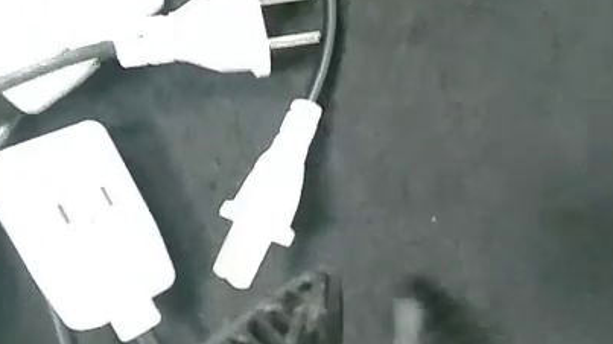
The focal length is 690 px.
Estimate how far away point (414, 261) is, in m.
0.195
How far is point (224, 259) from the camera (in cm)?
18.3
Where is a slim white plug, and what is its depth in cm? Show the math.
Position in the image: (262, 210)
Edges: (221, 276), (309, 147)
Span in pixels = sqrt((309 - 221)^2 + (276 - 147)^2) = 156 px
Physical span: about 4.2 cm
Distance = focal length * physical span / span in pixels = 690 * 4.2 / 156 = 18.6 cm
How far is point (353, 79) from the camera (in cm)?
19.0
